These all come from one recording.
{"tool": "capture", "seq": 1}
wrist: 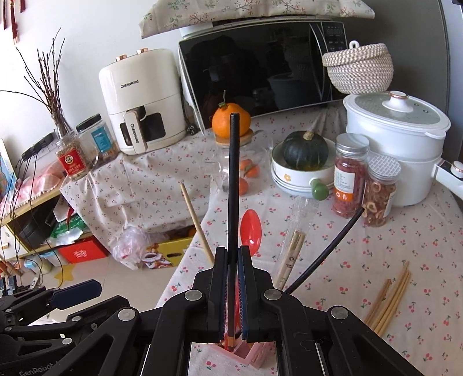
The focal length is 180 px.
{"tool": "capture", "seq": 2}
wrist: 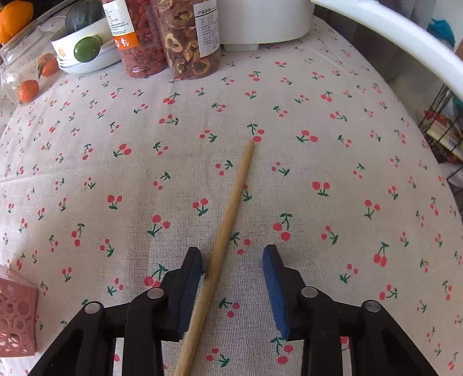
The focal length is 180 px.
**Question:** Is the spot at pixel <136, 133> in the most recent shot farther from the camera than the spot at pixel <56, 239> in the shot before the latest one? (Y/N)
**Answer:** N

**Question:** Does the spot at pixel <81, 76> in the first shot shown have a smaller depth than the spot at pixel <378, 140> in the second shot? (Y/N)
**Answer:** N

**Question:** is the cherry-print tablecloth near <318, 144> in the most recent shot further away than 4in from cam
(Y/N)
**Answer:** Y

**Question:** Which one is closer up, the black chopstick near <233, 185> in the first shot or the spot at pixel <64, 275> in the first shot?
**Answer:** the black chopstick near <233, 185> in the first shot

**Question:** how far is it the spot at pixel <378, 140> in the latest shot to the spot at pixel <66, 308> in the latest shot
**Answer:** ~12in

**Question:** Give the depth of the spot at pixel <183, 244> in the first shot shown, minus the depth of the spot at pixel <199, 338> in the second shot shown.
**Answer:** 23in

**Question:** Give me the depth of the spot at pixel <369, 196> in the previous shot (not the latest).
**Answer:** ~12in

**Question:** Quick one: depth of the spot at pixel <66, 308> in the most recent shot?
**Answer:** ~4in

